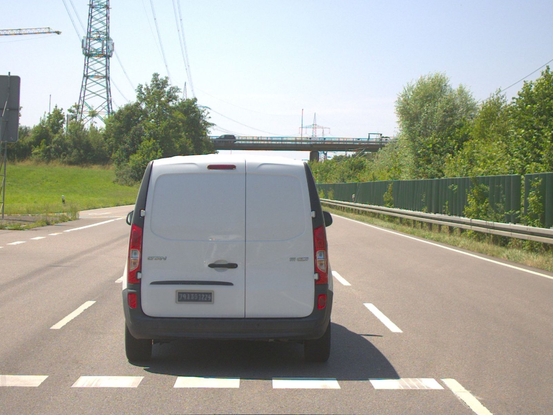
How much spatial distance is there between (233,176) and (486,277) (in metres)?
11.8

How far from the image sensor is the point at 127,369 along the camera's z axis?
9763mm

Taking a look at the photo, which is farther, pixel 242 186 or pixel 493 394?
pixel 242 186

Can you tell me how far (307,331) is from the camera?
940cm

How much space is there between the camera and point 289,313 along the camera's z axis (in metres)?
9.45

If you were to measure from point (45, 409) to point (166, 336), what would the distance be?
1.61 m

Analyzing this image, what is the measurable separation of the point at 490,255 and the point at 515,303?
37.8 ft

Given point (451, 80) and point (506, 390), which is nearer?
point (506, 390)

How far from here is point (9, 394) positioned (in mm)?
8564

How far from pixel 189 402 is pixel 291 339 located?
128cm

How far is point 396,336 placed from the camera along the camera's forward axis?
12.1 meters

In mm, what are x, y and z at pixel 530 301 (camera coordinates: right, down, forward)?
(3448, 1266, 16179)

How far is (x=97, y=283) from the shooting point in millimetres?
17890

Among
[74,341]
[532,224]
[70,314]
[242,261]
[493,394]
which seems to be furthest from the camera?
[532,224]

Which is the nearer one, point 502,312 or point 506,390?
point 506,390

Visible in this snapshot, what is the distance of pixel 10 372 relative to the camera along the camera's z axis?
9545mm

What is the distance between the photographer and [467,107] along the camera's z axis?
6067 centimetres

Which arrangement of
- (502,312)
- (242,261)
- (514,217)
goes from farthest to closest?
1. (514,217)
2. (502,312)
3. (242,261)

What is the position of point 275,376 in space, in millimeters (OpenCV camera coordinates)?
(-10, 1346, 9531)

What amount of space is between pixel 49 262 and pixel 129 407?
14790mm

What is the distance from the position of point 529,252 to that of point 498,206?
5.97 meters

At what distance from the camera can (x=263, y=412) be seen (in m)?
8.00

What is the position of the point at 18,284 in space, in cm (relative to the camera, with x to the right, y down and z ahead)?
(-383, 114, 1752)
